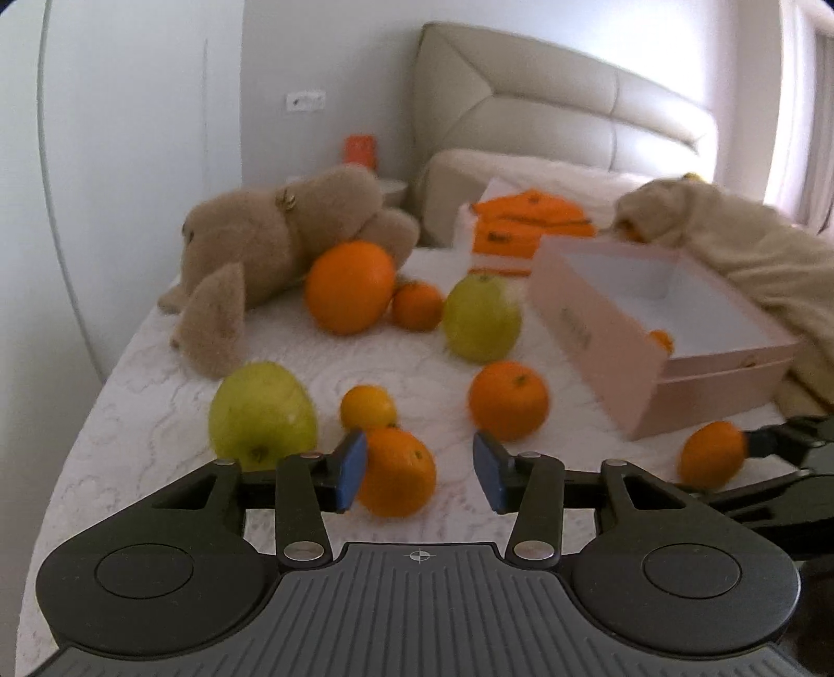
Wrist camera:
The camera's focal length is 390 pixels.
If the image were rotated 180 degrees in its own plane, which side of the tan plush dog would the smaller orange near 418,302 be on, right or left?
Left

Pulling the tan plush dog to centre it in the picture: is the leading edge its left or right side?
Right

